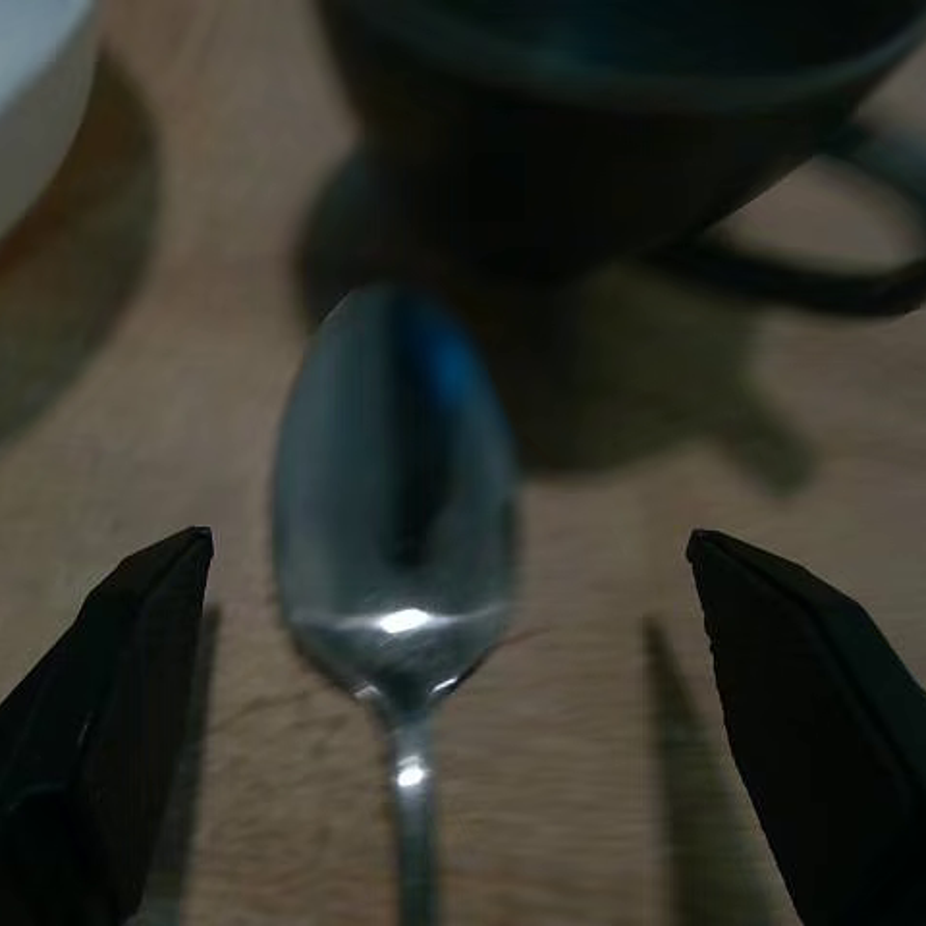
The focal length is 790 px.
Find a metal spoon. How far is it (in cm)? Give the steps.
Position in the image: (402, 485)
Endpoints: (278, 601), (509, 606)
Size in the image = sqrt((509 - 278)^2 + (606 - 601)^2) = 231 px
Physical size: about 3.3 cm
Distance from the camera = focal length * physical size / size in the image = 790 * 3.3 / 231 = 11.3 cm
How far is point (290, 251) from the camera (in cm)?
14.5
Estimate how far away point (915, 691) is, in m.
0.07
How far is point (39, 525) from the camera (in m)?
0.12
